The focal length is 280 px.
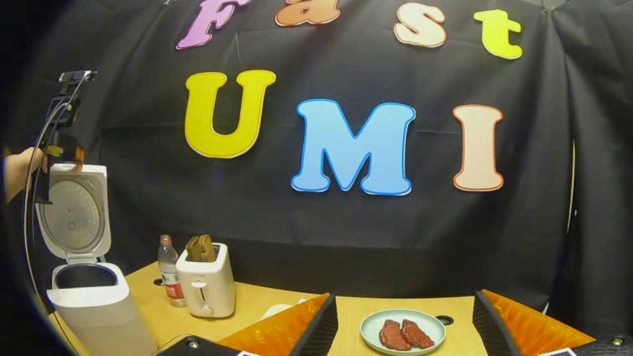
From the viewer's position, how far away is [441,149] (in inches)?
27.92

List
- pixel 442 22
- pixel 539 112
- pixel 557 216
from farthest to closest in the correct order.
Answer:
pixel 442 22, pixel 539 112, pixel 557 216

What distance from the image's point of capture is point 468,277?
666 mm

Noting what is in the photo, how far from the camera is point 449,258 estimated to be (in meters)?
0.682

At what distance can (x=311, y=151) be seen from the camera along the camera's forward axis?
0.774 m

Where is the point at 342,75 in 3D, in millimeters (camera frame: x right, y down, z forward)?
(60, -350, 773)

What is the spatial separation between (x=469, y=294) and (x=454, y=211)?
0.314 metres

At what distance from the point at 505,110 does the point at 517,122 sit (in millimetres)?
59

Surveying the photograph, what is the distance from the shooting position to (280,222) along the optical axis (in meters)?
0.781

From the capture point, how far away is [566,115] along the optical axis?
1.906ft

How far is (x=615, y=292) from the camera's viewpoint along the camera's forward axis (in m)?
0.297

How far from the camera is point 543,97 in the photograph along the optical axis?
0.634 metres

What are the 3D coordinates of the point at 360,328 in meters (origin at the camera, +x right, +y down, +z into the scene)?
(0.070, 0.375, 0.508)

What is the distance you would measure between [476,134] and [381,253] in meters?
0.489

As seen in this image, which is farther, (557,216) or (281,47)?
(281,47)

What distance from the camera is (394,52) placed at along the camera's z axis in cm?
75.3

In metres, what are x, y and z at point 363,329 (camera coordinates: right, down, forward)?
(0.079, 0.385, 0.516)

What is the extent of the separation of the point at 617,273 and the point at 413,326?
580mm

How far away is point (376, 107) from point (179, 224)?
781 millimetres

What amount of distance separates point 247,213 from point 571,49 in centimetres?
136.7

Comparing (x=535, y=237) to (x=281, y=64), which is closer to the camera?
(x=535, y=237)

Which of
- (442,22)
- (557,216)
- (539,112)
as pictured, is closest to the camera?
(557,216)
